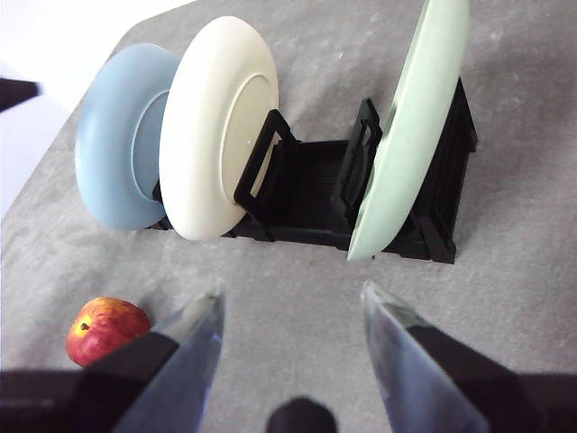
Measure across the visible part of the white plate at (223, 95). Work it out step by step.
Actual span: about 17.9 cm
Edge pixels: (181, 235), (246, 23)
Span in pixels = sqrt((246 - 181)^2 + (235 - 23)^2) = 222 px
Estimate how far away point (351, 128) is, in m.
0.442
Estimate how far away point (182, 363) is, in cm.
9.5
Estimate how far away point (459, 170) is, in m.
0.329
